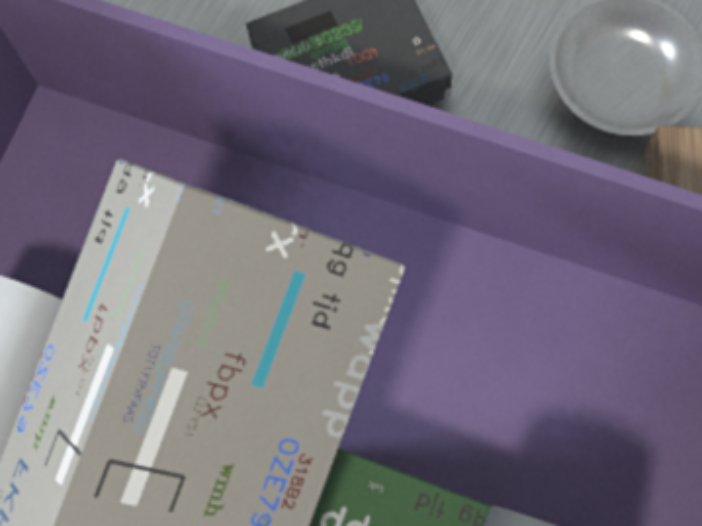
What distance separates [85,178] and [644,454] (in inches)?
11.95

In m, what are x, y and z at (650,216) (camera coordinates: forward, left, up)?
(0.513, -0.125, 0.020)

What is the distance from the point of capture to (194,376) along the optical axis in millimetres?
412

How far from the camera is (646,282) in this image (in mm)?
593

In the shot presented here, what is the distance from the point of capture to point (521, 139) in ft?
1.64

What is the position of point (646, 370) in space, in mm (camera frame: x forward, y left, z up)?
(589, -141, -52)

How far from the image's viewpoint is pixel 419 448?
582 mm

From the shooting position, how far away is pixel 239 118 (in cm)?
57.9

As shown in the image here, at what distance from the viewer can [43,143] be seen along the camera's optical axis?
0.63 meters

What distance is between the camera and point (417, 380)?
1.939 ft

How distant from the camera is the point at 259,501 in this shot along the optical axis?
43.3cm

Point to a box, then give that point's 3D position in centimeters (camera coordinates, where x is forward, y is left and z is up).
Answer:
[175, 431], at (41.2, 5.7, -5.5)
